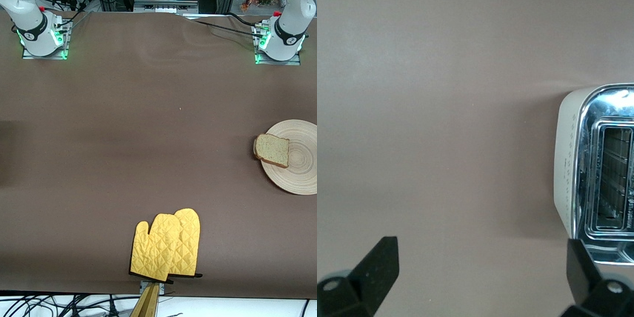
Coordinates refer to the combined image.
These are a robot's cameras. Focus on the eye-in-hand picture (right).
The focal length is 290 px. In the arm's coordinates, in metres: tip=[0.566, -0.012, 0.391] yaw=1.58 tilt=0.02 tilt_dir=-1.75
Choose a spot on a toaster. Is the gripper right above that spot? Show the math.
Toaster: at (633, 173)
Going straight down, the gripper lands at: (500, 148)
Error right in the image ~ 0.182 m
Error up in the image ~ -0.012 m
Image right, in the arm's axes = (cos(yaw), sin(yaw)) = (cos(1.58), sin(1.58)) = (-0.009, 1.000)
Image up, in the arm's axes = (-sin(yaw), cos(yaw)) = (-1.000, -0.009)
Move = error right * image right + error up * image up = 0.182 * (-0.009, 1.000) + (-0.012) * (-1.000, -0.009) = (0.010, 0.182) m
Goal = tip + move = (0.566, -0.012) + (0.010, 0.182) = (0.576, 0.170) m
Distance to move = sqrt(0.010**2 + 0.182**2) = 0.182 m
Lined up (within 0.02 m)? 0.182 >= 0.02, so no
